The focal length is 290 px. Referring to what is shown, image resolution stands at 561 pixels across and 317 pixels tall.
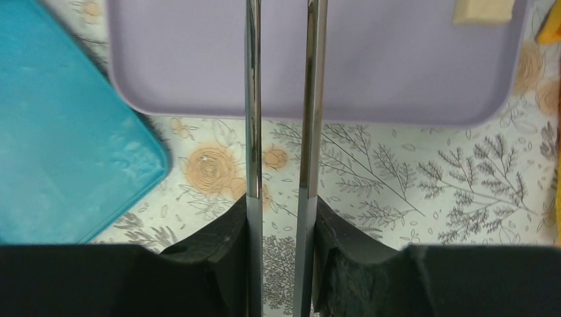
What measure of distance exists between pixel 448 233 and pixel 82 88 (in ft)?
1.098

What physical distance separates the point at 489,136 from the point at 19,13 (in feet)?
1.260

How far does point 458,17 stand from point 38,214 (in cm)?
38.1

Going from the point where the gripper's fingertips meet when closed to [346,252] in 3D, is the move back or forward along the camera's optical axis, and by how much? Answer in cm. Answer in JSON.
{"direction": "back", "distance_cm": 8.1}

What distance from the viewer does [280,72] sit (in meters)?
0.224

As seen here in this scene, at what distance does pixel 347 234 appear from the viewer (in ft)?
0.286

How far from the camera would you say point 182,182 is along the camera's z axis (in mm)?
247

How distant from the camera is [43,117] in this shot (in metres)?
0.231

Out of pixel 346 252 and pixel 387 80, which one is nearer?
pixel 346 252

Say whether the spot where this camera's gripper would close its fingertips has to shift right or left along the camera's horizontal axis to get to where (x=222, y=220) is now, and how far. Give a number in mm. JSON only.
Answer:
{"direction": "left", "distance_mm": 20}

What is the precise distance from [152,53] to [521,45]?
0.280 m

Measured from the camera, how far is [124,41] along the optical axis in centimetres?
22.0

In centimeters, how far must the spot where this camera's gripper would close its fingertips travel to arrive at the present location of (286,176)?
9.7

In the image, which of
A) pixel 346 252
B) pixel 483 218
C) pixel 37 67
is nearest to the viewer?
pixel 346 252

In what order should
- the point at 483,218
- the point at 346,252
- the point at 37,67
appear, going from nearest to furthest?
the point at 346,252 → the point at 37,67 → the point at 483,218

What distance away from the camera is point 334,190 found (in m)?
0.248

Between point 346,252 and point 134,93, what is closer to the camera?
point 346,252

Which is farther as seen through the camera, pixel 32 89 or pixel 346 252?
pixel 32 89

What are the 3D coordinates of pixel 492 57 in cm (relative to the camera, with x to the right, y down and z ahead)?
(16.4, -8.1, 22.1)

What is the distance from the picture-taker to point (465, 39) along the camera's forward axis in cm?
21.9

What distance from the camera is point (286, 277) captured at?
267 mm

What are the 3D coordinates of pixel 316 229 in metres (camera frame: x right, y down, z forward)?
(0.011, 0.023, 0.099)

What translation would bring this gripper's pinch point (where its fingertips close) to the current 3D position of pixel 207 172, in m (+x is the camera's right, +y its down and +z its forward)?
(-0.064, -0.009, 0.096)

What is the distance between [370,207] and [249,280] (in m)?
0.172

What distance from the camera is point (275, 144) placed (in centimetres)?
24.0

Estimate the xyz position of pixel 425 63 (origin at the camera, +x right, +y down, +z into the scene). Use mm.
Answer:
(111, -77, 222)

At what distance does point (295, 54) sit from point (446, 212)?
190mm
